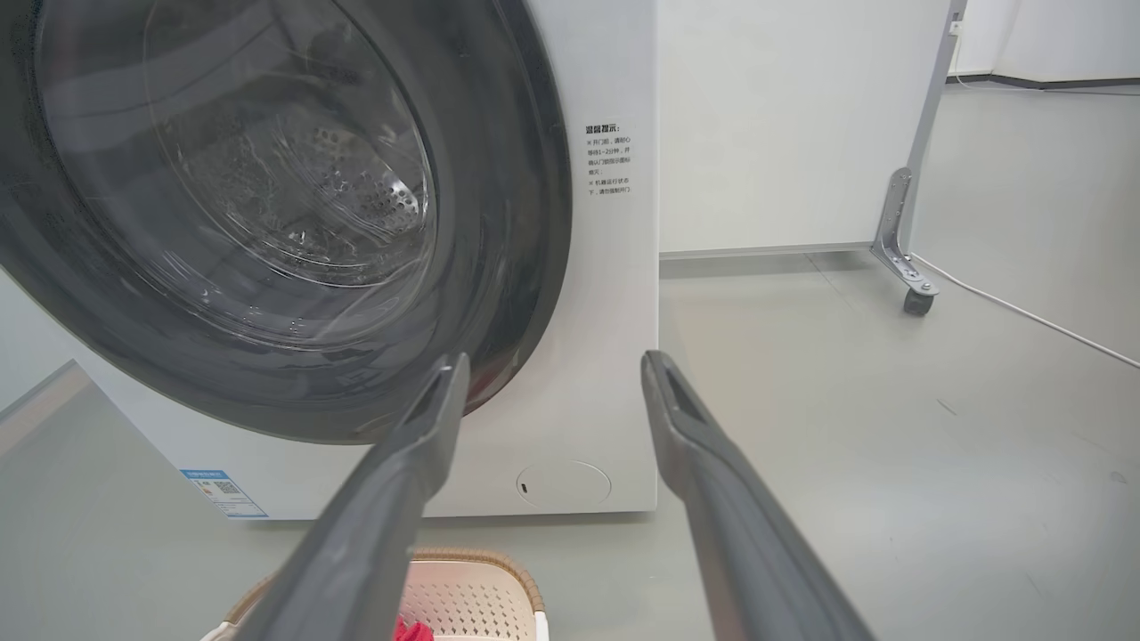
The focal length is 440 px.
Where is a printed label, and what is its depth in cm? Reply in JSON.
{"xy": [607, 134], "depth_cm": 30.3}
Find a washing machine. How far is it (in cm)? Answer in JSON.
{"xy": [330, 190], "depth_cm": 38.2}
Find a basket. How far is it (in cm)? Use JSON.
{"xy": [473, 597], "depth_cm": 42.0}
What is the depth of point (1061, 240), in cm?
105.0
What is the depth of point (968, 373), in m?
0.755
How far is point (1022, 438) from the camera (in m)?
0.639
